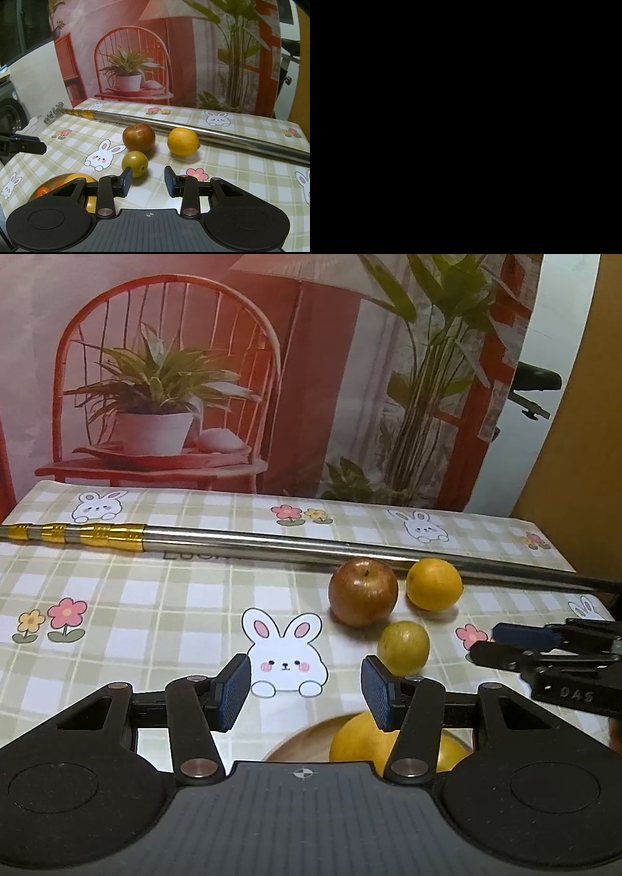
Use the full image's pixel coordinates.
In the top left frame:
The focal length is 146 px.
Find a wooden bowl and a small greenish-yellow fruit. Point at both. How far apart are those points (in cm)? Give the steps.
Wooden bowl: pixel (39, 189), depth ≈ 21.4 cm
Small greenish-yellow fruit: pixel (134, 162), depth ≈ 23.6 cm
Difference across the image ≈ 20.6 cm
Depth difference = 23.6 - 21.4 = 2.2 cm
Distance = √(difference across the image² + depth difference²) = √(20.6² + 2.2²) = 20.7 cm
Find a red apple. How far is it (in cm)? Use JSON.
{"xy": [138, 137], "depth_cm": 27.4}
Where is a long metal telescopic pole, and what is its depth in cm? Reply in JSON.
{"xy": [213, 132], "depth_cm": 28.7}
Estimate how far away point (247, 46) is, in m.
0.385
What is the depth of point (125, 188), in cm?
10.3
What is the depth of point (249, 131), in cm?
31.0
